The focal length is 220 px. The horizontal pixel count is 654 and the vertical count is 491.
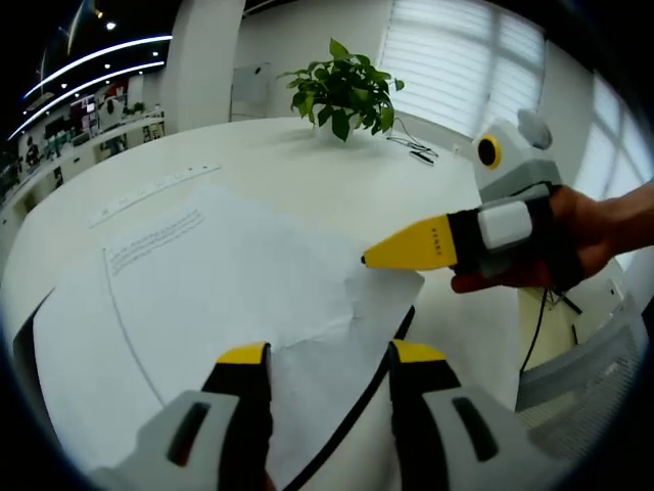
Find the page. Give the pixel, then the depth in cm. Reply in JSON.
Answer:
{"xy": [236, 287], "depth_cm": 16.4}

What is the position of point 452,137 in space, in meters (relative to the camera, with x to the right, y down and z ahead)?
(1.222, -1.073, 1.695)

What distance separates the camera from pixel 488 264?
3.94 inches

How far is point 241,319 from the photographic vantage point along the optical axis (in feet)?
0.470

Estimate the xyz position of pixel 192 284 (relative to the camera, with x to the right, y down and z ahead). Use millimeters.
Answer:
(-118, 34, 157)

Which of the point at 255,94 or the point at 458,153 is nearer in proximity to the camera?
the point at 458,153

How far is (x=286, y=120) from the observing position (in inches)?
40.83

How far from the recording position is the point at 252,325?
5.57 inches

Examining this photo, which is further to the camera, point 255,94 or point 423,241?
point 255,94

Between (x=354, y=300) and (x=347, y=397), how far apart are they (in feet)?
0.263

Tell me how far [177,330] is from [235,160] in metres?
0.404

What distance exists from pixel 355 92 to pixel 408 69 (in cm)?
187.0

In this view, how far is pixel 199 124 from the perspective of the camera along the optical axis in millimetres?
1989

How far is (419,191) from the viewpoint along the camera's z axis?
0.437 meters

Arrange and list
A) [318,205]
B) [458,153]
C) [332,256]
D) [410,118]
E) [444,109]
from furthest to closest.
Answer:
[410,118]
[444,109]
[458,153]
[318,205]
[332,256]

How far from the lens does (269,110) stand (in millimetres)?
2524

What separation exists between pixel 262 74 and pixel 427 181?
9.886ft

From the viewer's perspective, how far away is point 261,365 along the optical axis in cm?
8.2
